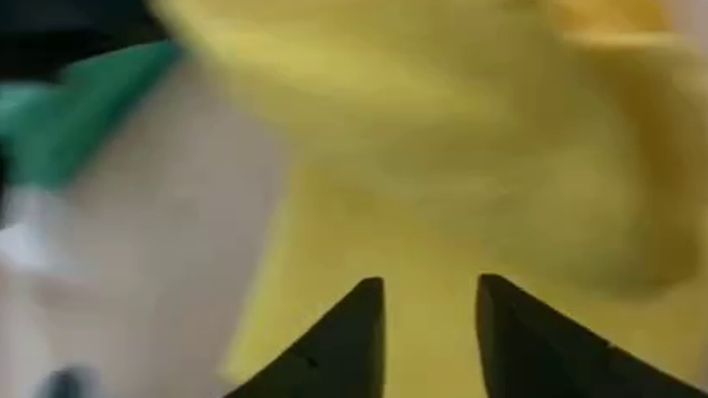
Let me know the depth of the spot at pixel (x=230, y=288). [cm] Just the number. 25.0
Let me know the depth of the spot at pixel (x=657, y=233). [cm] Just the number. 13.2
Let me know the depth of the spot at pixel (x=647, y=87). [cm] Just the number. 11.1
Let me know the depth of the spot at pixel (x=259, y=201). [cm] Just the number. 26.6
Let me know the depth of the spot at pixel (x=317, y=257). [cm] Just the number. 22.5
